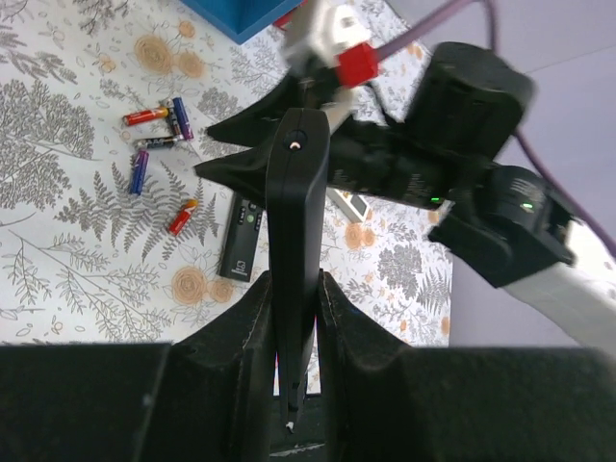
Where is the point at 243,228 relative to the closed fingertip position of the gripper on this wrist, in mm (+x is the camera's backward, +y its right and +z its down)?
(-279, -63, -25)

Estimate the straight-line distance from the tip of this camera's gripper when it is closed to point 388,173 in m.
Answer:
0.159

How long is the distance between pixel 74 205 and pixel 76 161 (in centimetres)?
3.9

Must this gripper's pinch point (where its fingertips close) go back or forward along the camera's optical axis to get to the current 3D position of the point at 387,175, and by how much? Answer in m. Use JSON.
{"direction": "forward", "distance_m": 0.131}

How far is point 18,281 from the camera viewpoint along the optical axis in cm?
28.9

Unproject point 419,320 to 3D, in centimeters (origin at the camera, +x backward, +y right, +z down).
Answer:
(-72.7, 22.9, 16.7)

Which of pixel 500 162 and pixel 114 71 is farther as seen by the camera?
pixel 500 162

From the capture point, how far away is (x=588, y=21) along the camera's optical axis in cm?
73.3

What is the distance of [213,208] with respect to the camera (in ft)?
1.369

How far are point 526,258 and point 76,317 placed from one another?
1.164 ft

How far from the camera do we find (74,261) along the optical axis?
318 mm

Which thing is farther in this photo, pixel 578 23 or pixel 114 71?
pixel 578 23

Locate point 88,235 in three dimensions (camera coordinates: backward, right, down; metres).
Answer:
(-0.326, -0.185, 0.001)

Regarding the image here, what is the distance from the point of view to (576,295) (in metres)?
0.264

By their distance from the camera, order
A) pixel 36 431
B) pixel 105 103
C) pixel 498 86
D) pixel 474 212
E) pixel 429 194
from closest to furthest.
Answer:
1. pixel 36 431
2. pixel 498 86
3. pixel 474 212
4. pixel 429 194
5. pixel 105 103

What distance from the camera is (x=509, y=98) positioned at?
217 mm

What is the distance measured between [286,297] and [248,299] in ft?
0.041

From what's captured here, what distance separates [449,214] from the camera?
266 mm

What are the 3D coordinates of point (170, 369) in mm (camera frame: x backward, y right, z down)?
(-34, -12, 12)

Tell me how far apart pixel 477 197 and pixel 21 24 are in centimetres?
38.2

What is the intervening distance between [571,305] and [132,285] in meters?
0.363

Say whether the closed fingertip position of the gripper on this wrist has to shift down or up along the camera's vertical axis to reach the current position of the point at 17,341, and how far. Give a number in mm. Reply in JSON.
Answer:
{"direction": "down", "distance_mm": 64}

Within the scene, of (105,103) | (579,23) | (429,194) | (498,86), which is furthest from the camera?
(579,23)

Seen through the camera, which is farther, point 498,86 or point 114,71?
point 114,71

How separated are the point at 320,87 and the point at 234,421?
0.186 m

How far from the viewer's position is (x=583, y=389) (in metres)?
0.032

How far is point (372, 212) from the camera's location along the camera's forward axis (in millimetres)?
635
